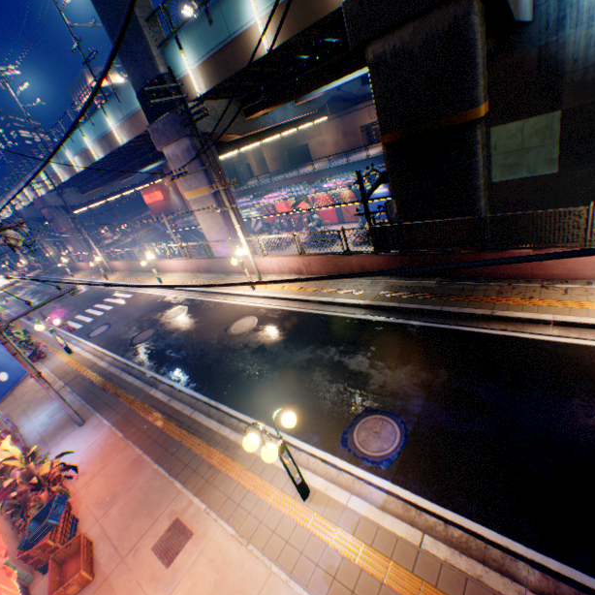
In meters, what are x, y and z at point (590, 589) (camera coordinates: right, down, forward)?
(3.98, 3.97, 4.27)

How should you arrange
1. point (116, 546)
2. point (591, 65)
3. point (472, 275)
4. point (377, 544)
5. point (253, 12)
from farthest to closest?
1. point (591, 65)
2. point (253, 12)
3. point (472, 275)
4. point (116, 546)
5. point (377, 544)

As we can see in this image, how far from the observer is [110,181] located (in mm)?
33628

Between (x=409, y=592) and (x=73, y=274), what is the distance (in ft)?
139

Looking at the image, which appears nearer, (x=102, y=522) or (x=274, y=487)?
(x=274, y=487)

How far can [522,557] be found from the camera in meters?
4.74

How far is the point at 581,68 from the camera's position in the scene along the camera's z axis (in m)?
14.0

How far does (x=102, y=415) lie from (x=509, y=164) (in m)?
23.1

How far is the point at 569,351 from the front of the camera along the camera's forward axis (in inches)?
293

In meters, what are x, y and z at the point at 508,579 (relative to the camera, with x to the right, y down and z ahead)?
(2.99, 3.99, 4.45)

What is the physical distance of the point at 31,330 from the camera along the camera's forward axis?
22.9 meters

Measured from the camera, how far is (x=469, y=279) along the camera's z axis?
10.8m

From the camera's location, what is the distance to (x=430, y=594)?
456 centimetres

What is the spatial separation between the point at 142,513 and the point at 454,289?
10912mm

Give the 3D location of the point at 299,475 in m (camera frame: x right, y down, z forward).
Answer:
(0.05, 3.48, 6.12)

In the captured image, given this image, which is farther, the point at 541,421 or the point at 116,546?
the point at 116,546

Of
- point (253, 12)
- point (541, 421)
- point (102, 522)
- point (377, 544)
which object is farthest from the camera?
point (253, 12)

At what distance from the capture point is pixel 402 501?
5.88m

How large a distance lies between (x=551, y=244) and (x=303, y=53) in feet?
44.7

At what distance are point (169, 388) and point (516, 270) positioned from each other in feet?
40.9

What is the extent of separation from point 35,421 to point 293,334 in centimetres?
1058

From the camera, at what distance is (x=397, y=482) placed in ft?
20.4

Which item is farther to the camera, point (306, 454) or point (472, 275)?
point (472, 275)
